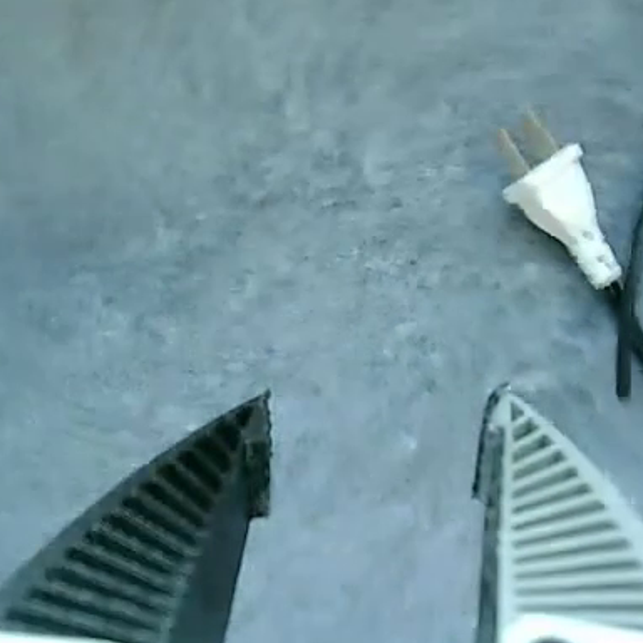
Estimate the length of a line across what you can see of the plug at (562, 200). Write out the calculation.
Physical span ≈ 1.8 cm
Endpoints: (523, 213), (591, 191)
Apparent span = √((591 - 523)² + (213 - 191)²) = 71 px
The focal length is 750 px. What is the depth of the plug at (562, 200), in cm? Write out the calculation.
Depth = focal length · physical span / apparent span = 750 · 1.8 / 71 = 19.0 cm
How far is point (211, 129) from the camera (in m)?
0.228
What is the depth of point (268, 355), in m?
0.228
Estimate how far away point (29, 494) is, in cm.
24.7
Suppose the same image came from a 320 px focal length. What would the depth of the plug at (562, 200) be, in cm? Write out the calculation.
Depth = focal length · physical span / apparent span = 320 · 1.8 / 71 = 8.1 cm
